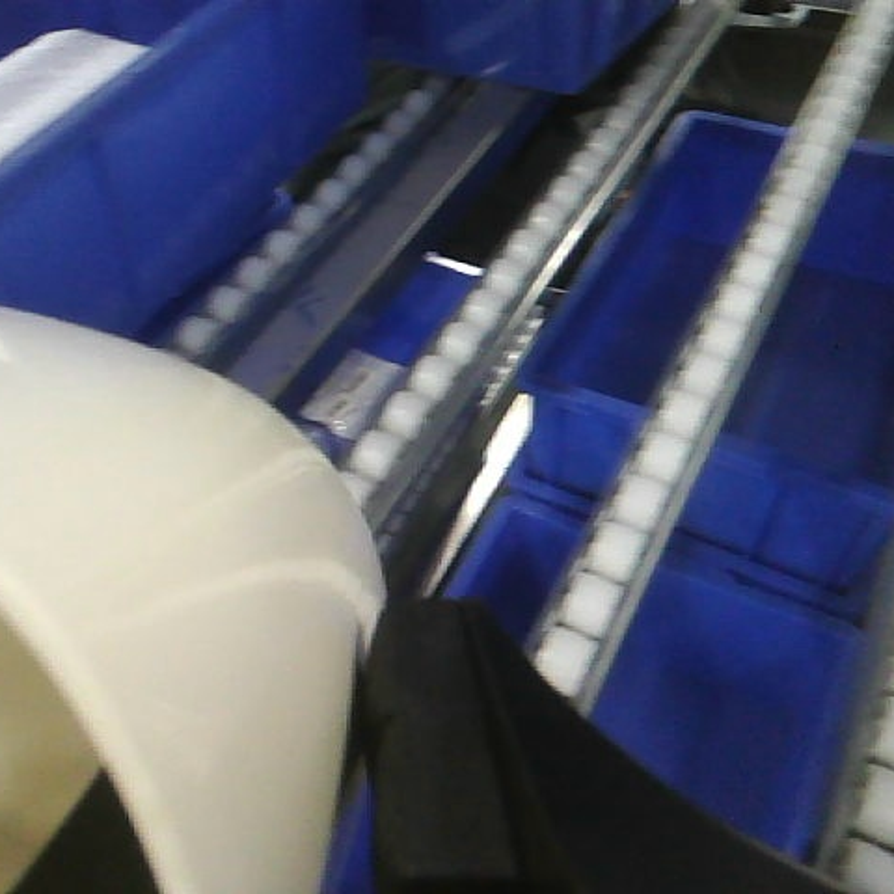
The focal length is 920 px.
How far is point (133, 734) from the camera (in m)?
0.072
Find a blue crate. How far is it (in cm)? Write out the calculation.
Position in the image: (548, 45)
Opposite edges: (373, 46), (626, 46)
Size in the image = 626 - 373 = 253 px
True size ≈ 19.7 cm
Distance = focal length × true size / size in the image = 920 × 19.7 / 253 = 71.6 cm
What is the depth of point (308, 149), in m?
0.727
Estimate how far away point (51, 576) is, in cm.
7.6
